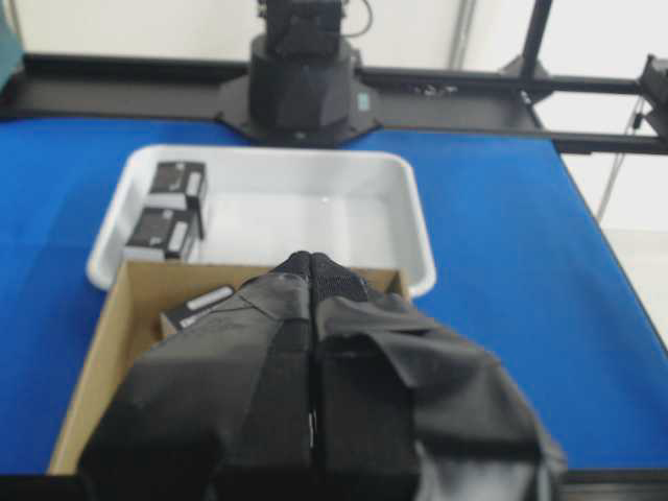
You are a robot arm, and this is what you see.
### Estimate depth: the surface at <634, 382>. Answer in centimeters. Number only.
49.3

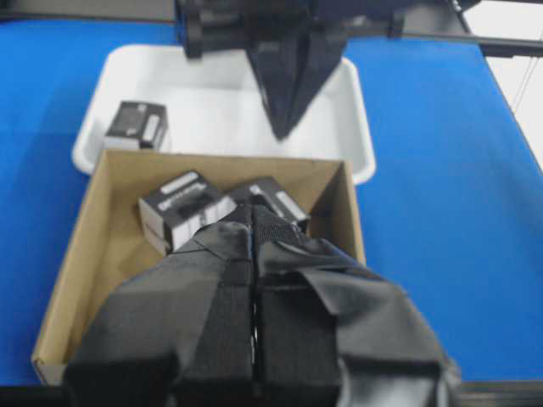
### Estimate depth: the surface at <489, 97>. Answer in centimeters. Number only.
63.3

